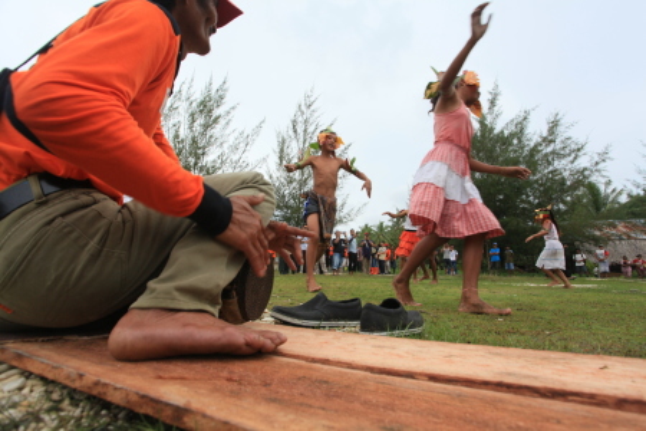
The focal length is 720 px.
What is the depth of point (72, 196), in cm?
213.2
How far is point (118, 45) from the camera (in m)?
1.998
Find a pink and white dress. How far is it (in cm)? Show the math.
Location: (450, 184)
Edges: (447, 112), (452, 237)
Size in the image = √((452 − 447)² + (237 − 112)²) = 125 px
True size ≈ 72.2 cm
Distance from the camera = focal length × true size ÷ size in the image = 720 × 72.2 ÷ 125 = 415.9 cm
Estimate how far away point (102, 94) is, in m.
1.966
